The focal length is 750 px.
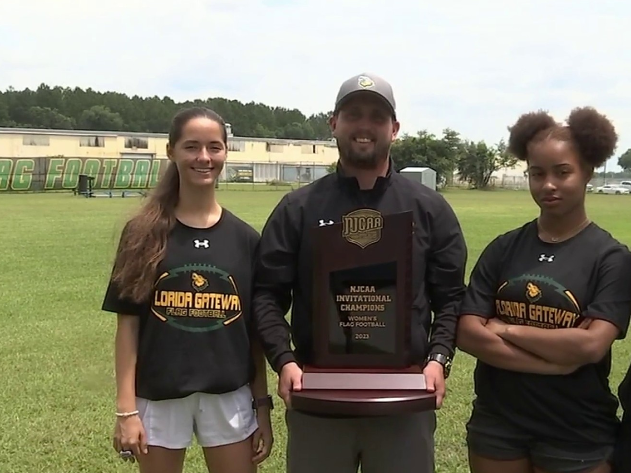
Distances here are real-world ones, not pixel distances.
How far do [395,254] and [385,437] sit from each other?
75 cm

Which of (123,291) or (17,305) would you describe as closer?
(123,291)

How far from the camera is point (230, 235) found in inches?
125

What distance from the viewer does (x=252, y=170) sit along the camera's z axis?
67403mm

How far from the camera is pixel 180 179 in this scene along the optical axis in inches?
127

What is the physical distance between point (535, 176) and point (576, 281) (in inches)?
17.2

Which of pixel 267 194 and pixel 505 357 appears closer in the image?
pixel 505 357

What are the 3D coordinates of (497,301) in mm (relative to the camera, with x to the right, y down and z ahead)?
(721, 257, 2994)

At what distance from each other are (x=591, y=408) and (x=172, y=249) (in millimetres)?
1758

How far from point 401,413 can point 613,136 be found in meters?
1.33

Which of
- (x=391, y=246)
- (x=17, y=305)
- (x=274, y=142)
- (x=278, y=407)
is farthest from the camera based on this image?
(x=274, y=142)

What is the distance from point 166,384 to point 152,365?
102mm

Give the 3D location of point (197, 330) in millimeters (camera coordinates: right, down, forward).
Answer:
(-487, 387, 3088)

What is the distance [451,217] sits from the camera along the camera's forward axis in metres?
3.11

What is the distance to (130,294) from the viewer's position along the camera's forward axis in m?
3.06

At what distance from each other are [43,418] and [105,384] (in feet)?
3.09

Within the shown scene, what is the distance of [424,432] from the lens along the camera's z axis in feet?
9.98

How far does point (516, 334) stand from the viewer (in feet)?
9.34

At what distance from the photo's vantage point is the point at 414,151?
63.0 meters

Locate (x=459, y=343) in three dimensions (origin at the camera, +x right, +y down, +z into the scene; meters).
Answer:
(0.57, 0.42, 3.00)

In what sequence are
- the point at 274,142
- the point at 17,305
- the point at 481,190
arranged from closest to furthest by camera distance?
the point at 17,305, the point at 481,190, the point at 274,142

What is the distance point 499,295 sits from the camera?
9.78 ft

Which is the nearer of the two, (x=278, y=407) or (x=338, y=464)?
(x=338, y=464)
